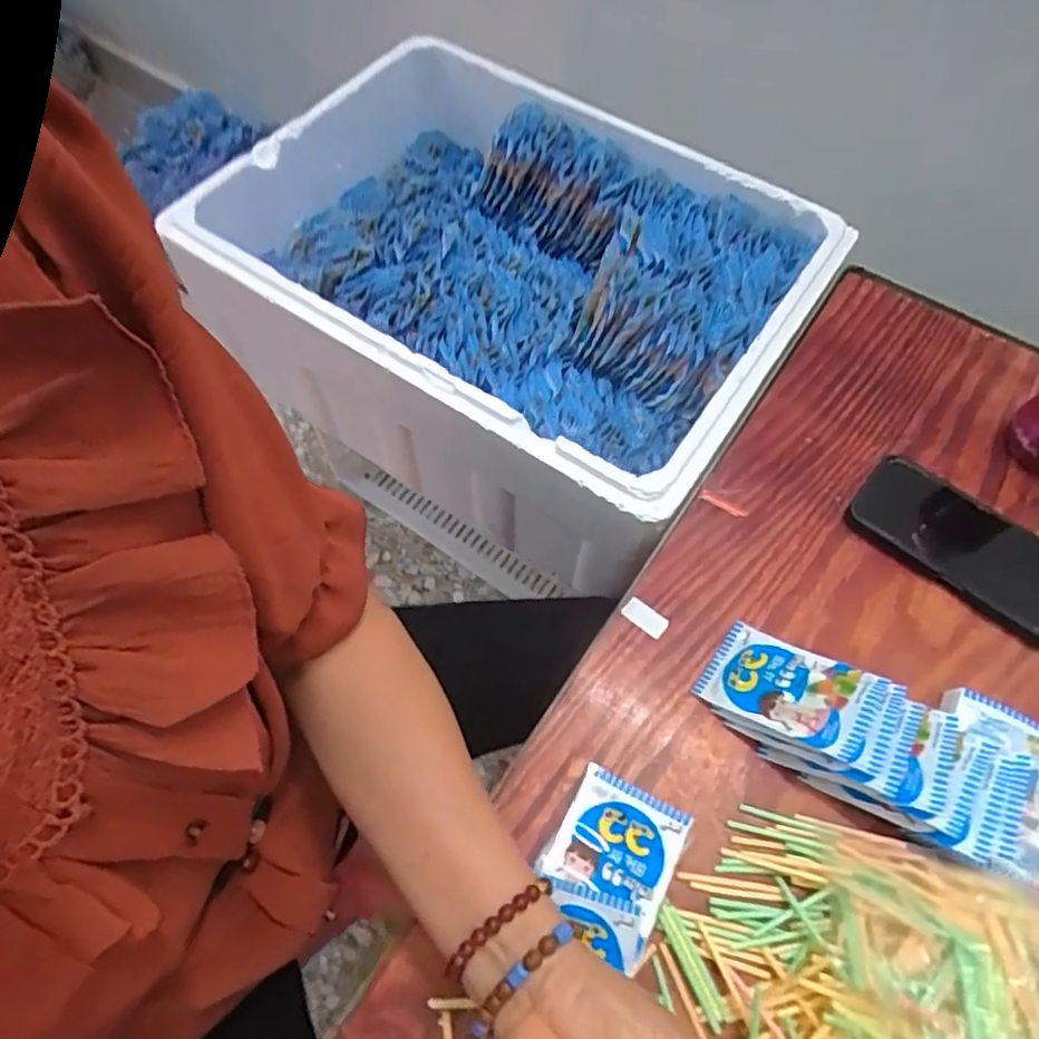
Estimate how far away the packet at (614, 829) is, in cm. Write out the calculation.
Endpoints: (563, 817), (674, 874)
Actual span ~ 7.6 cm
Apparent span = sqrt((674 - 563)**2 + (874 - 817)**2) = 125 px
Focal length ~ 670 px
Depth = focal length * actual span / apparent span = 670 * 7.6 / 125 = 40.7 cm
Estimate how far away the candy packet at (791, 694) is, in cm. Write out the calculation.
Endpoints: (708, 661), (870, 732)
Actual span ~ 11.6 cm
Apparent span = sqrt((870 - 708)**2 + (732 - 661)**2) = 177 px
Depth = focal length * actual span / apparent span = 670 * 11.6 / 177 = 43.9 cm
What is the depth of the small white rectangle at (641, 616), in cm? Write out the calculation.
Endpoints: (624, 604), (664, 633)
Actual span ~ 3.6 cm
Apparent span = sqrt((664 - 624)**2 + (633 - 604)**2) = 49 px
Depth = focal length * actual span / apparent span = 670 * 3.6 / 49 = 49.2 cm
